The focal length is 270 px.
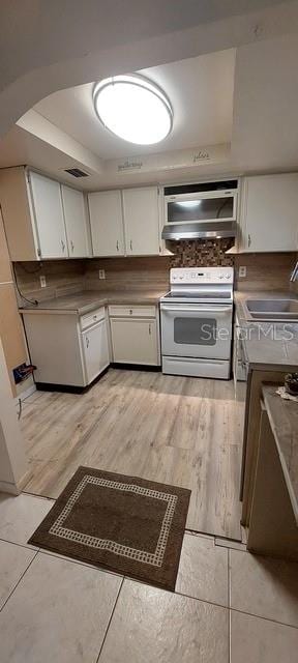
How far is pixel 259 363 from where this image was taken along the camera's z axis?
3.62ft

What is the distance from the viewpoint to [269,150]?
2.03 m

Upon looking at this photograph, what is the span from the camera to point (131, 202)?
2936 millimetres

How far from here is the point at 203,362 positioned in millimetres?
2830

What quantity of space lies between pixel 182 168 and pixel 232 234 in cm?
74

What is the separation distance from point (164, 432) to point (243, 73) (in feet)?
6.86

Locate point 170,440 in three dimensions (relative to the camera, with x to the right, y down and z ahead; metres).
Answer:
(0.15, 0.79, 1.97)

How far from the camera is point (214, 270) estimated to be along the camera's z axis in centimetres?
302

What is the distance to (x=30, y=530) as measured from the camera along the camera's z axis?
4.45ft

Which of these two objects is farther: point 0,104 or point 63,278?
point 63,278

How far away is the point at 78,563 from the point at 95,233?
9.45 feet

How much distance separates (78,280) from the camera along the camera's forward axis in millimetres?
3529

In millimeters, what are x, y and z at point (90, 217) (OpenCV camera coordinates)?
(-663, -1296, 3088)

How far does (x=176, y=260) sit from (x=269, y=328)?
1.88 metres

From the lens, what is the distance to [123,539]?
1305 millimetres

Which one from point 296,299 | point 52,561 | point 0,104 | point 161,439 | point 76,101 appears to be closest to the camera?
point 0,104

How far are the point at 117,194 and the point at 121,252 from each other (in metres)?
0.61

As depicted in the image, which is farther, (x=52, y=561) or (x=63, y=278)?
(x=63, y=278)

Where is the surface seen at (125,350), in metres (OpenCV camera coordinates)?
(-0.26, 0.22, 3.08)

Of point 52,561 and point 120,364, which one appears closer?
point 52,561

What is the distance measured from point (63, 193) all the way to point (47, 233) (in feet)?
1.76

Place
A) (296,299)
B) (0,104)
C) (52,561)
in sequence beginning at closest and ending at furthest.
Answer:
(0,104)
(52,561)
(296,299)

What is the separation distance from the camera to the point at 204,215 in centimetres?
284
